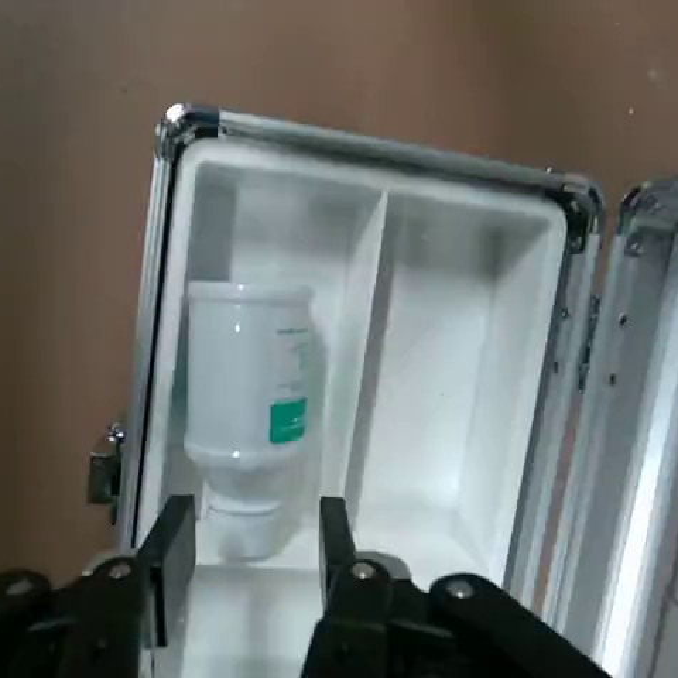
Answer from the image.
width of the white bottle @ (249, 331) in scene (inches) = 1.6
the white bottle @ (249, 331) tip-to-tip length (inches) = 3.8
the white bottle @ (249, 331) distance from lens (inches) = 7.2
